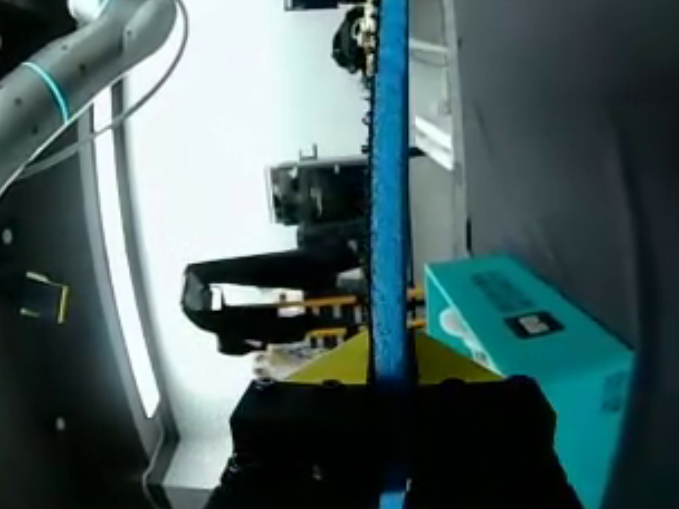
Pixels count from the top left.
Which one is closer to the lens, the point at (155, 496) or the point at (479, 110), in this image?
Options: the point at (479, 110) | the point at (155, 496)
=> the point at (479, 110)
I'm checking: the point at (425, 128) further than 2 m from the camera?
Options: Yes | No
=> Yes
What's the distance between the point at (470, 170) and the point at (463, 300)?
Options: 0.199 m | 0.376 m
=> 0.376 m
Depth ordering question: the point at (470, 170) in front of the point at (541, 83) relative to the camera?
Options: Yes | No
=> No
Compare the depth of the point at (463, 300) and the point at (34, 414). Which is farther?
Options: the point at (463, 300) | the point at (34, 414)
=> the point at (34, 414)
